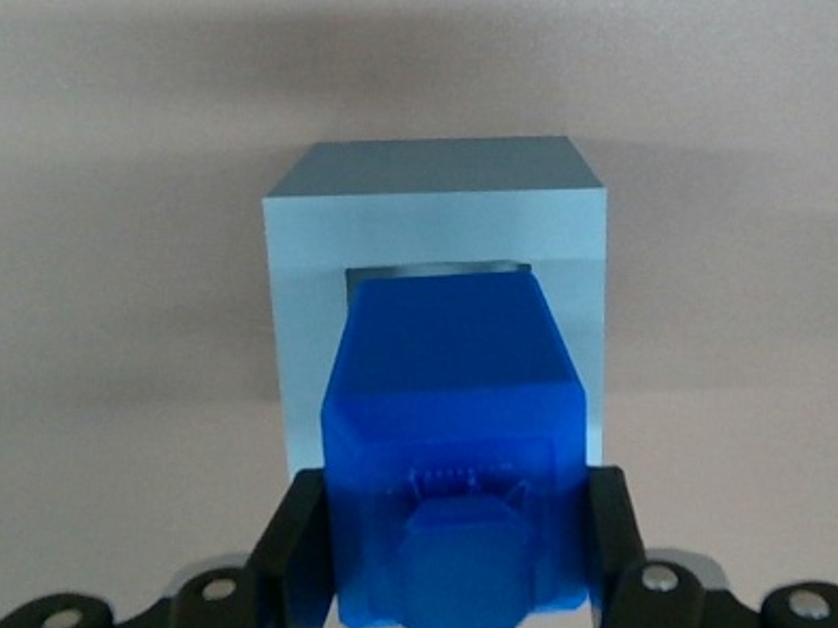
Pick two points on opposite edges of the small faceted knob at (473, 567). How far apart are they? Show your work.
Real span ≈ 2.1 cm
Edge pixels: (398, 567), (530, 567)
Span in the image = 530 − 398 = 132 px
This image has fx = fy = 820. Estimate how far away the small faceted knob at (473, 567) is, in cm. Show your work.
Depth = focal length × real span / span in the image = 820 × 2.1 / 132 = 13.0 cm
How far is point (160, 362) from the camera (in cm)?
30.3
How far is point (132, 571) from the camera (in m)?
0.324
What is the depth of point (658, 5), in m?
0.282
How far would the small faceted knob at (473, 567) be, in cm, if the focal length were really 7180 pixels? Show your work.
Depth = focal length × real span / span in the image = 7180 × 2.1 / 132 = 114.2 cm
